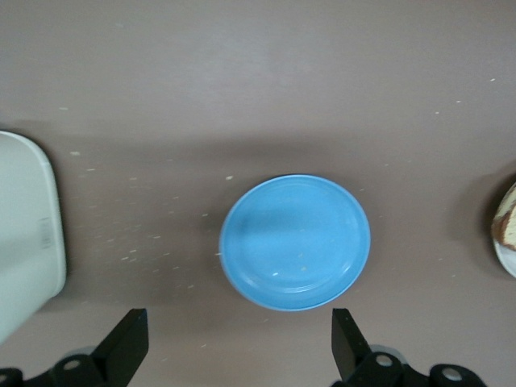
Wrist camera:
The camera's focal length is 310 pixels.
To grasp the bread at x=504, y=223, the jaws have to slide right.
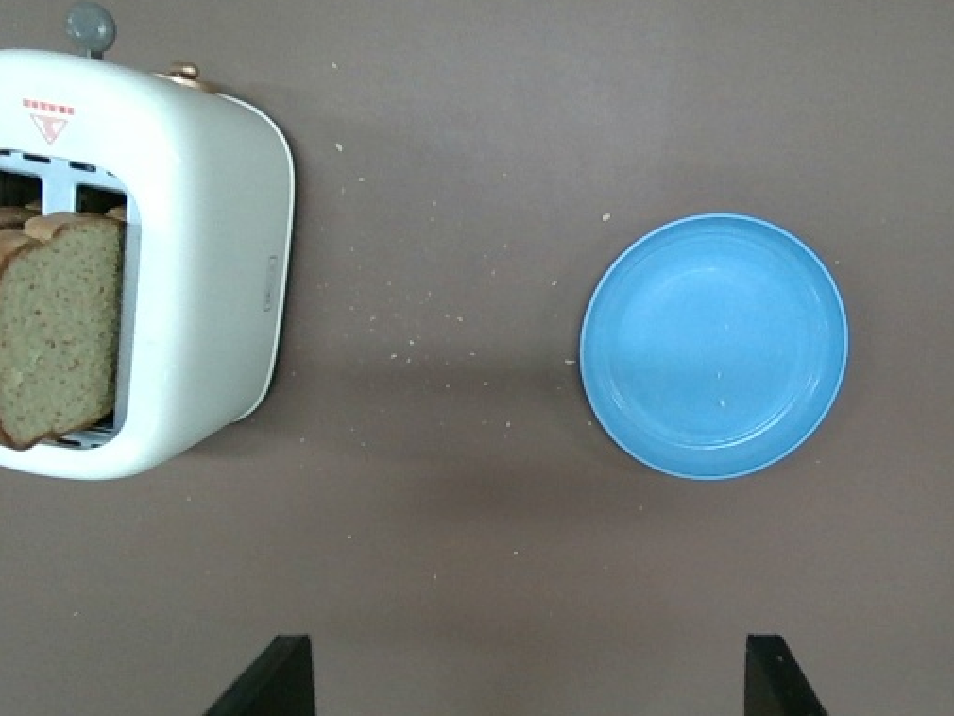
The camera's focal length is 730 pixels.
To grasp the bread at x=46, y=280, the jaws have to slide left.
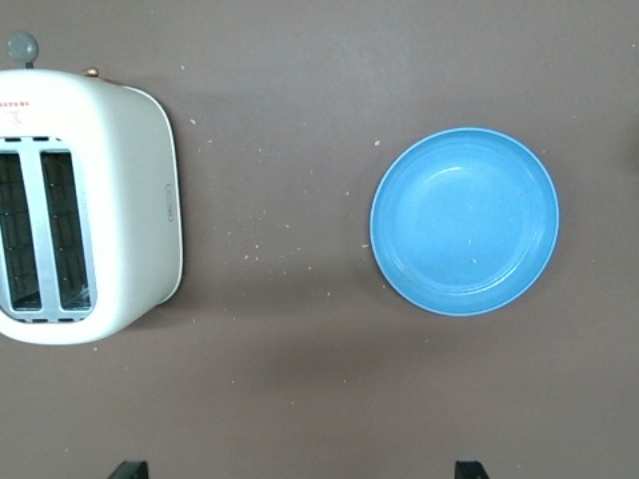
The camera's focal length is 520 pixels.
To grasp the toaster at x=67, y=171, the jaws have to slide left.
